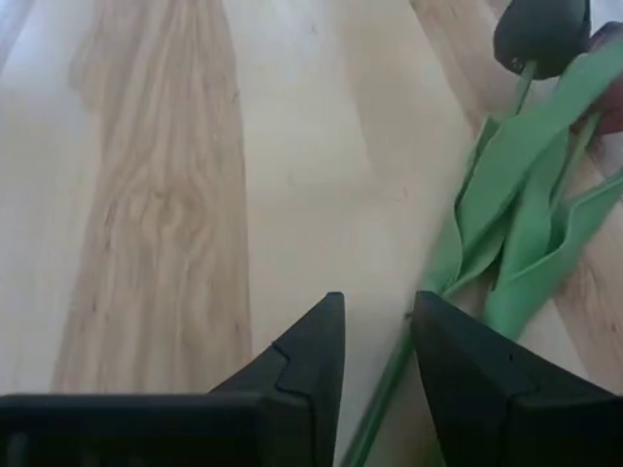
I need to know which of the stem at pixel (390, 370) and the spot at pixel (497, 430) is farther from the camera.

the stem at pixel (390, 370)

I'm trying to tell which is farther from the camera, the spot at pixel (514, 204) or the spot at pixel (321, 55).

the spot at pixel (321, 55)

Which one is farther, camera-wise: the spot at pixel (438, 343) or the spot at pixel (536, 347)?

the spot at pixel (536, 347)

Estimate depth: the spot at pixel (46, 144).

142 millimeters

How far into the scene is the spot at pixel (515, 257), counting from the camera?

119 millimeters

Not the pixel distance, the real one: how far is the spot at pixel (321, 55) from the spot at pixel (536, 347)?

139 millimeters

